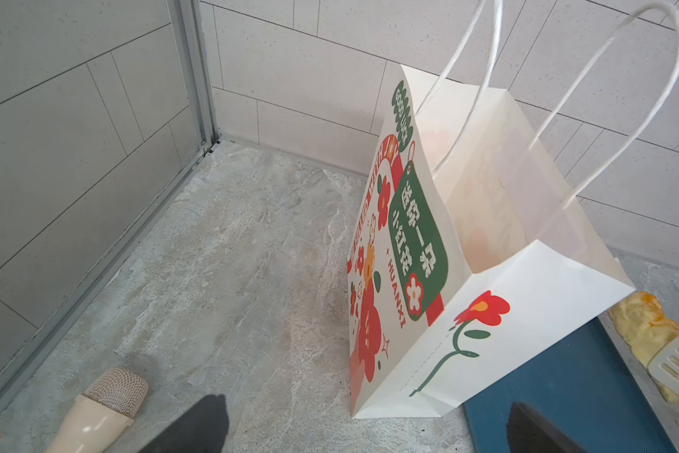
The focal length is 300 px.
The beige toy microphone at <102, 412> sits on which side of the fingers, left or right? Left
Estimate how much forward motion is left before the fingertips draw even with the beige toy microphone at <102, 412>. 120 millimeters
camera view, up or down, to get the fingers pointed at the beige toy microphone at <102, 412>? Down
